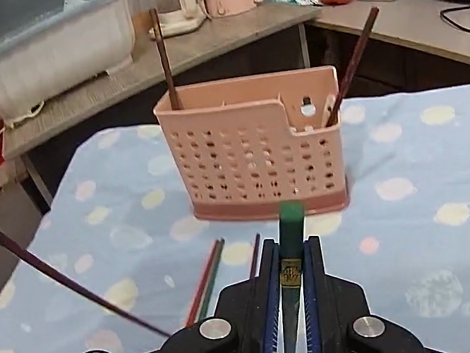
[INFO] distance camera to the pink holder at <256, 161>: 15.7in
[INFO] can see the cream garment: false
